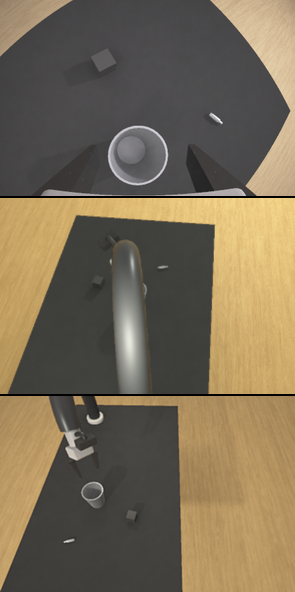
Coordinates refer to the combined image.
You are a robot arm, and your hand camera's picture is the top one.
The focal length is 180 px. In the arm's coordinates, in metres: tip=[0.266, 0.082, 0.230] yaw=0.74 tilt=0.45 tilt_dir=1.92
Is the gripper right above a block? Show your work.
Block: pixel (104, 63)
Where the gripper would land: (122, 142)
Error right in the picture ≈ -0.035 m
Error up in the picture ≈ 0.136 m
Picture right, in the arm's axes = (cos(yaw), sin(yaw)) = (cos(0.74), sin(0.74)) = (0.738, 0.674)
Picture up, in the arm's axes = (-sin(yaw), cos(yaw)) = (-0.674, 0.738)
Move = error right · picture right + error up · picture up = -0.035 · (0.738, 0.674) + 0.136 · (-0.674, 0.738) = (-0.117, 0.077) m
Target = tip + move = (0.266, 0.082) + (-0.117, 0.077) = (0.149, 0.159) m
Distance to move = √((-0.117)² + 0.077²) = 0.140 m
Lined up (within 0.02 m)? 0.140 ≥ 0.02, so no
